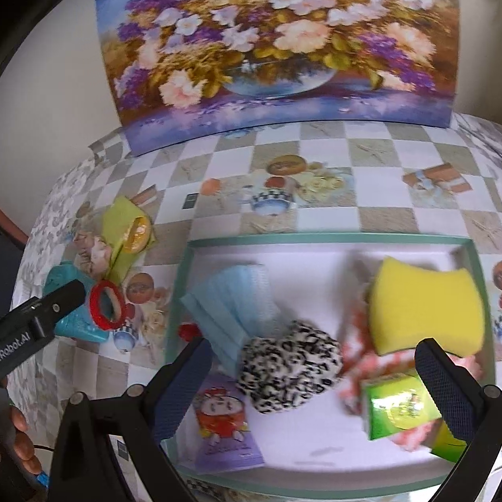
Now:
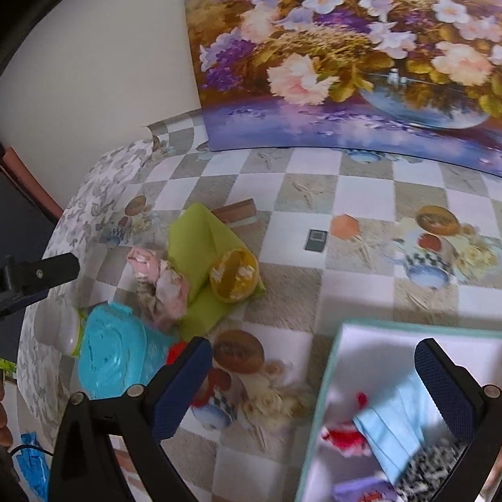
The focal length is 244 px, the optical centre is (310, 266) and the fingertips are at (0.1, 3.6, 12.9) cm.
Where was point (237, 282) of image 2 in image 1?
[135, 237]
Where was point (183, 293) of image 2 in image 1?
[107, 254]
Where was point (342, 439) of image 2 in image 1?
[188, 332]
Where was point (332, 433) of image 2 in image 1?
[182, 330]
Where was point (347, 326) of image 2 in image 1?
[193, 247]
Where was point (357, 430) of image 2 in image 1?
[197, 323]
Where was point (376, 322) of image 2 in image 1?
[212, 241]
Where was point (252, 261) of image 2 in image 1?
[146, 222]
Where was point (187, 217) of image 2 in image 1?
[114, 207]
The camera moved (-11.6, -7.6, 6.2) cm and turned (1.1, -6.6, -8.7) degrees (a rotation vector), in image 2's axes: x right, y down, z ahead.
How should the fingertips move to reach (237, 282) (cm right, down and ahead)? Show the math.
Same point in image 1: (135, 237)
Lens distortion: too large to triangulate
Depth ~ 20.8 cm
Right of the camera ~ -6.5 cm
Down from the camera ~ 1.4 cm
From the fingertips = (right, down, depth) - fingertips = (-6.5, 1.4, 20.8) - (0.1, 3.6, 12.9) = (-6.6, -2.2, 7.9) cm
Would closing now pinch that exact spot? no
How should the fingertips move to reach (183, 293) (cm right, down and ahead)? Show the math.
Same point in image 1: (107, 254)
Lens distortion: too large to triangulate
Depth ~ 21.0 cm
Right of the camera ~ -12.2 cm
Down from the camera ~ 2.5 cm
From the fingertips = (right, down, depth) - fingertips = (-12.2, 2.5, 21.0) - (0.1, 3.6, 12.9) = (-12.3, -1.1, 8.1) cm
Would closing now pinch that exact spot? no
